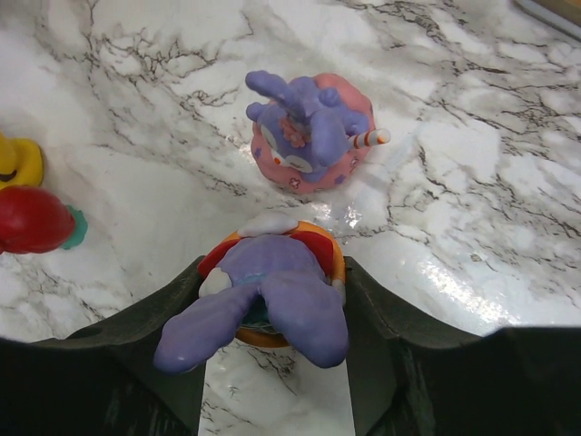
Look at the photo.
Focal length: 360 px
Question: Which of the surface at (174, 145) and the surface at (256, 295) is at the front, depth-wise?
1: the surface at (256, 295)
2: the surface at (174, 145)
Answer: 1

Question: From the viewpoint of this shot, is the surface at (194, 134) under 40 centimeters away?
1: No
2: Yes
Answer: 2

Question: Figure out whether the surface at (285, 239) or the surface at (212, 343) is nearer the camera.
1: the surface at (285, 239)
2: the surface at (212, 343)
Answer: 2

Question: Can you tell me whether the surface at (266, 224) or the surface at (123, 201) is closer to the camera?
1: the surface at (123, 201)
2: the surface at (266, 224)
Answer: 2

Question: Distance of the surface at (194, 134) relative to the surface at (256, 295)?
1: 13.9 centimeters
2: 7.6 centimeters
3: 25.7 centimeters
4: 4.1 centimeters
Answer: 1

